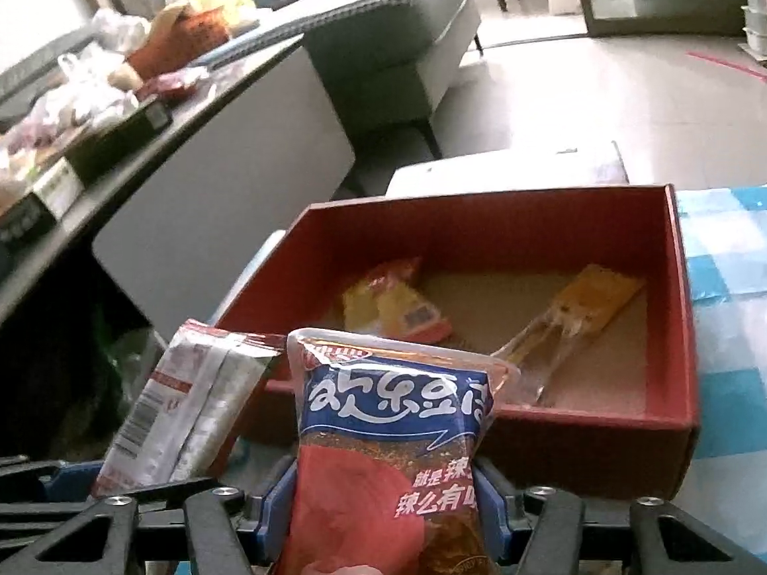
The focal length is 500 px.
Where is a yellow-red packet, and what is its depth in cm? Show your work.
Pixel: (395, 304)
Edge pixels: (342, 312), (429, 301)
Size in the image = sqrt((429 - 342)^2 + (312 - 301)^2) = 88 px
Real size: about 6.5 cm
Distance = focal length * real size / size in the image = 500 * 6.5 / 88 = 36.9 cm
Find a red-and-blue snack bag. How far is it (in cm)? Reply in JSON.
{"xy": [388, 470], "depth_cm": 12.3}
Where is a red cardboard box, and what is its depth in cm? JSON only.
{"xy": [683, 304], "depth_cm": 20.2}
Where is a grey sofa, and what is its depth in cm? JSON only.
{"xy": [402, 40], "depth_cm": 82.7}
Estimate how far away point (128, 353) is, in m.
0.52
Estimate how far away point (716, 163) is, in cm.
76.6
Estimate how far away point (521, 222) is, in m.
0.33
